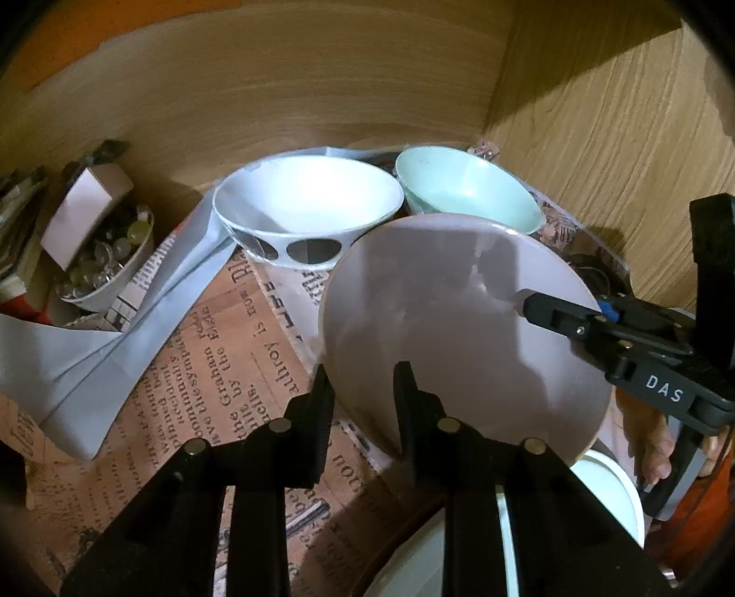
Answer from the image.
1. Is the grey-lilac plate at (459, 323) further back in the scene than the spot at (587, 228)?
Nope
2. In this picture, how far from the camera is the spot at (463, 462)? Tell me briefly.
6.2 cm from the camera.
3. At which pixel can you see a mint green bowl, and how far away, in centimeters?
(469, 192), 28.6 cm
